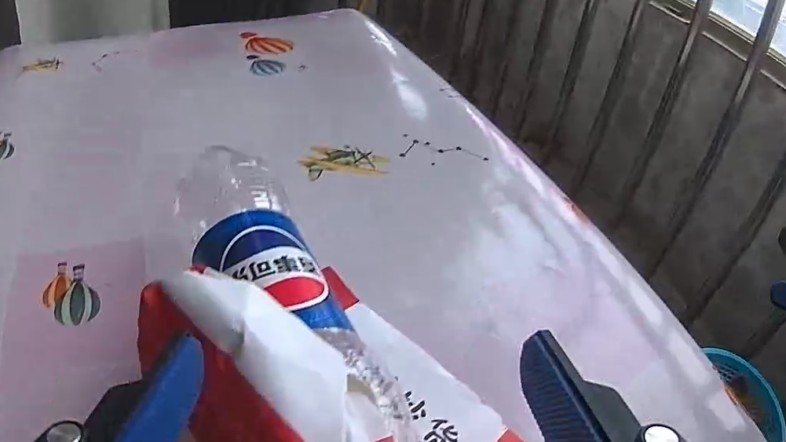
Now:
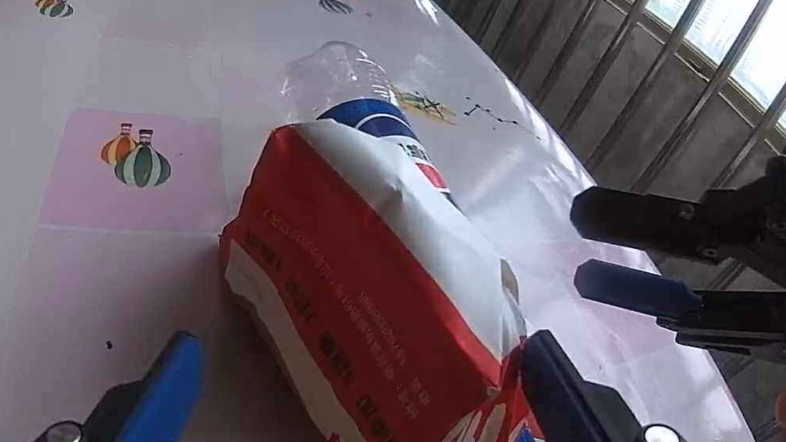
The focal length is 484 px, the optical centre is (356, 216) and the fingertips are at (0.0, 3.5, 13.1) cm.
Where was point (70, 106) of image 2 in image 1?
[15, 255]
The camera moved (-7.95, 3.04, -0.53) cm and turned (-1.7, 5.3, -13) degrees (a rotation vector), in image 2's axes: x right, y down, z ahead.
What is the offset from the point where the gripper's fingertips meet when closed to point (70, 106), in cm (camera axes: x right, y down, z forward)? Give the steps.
Same point in image 1: (15, 255)
Lens distortion: too large to triangulate
Estimated depth ≈ 25.1 cm
Right of the camera ≈ -17.3 cm
Down from the camera ≈ -6.7 cm
From the fingertips = (right, down, depth) − fingertips = (-17.3, -6.7, 25.1) − (0.0, 3.5, 13.1) = (-17.3, -10.2, 12.0) cm
Would the fingertips close on that exact spot? no
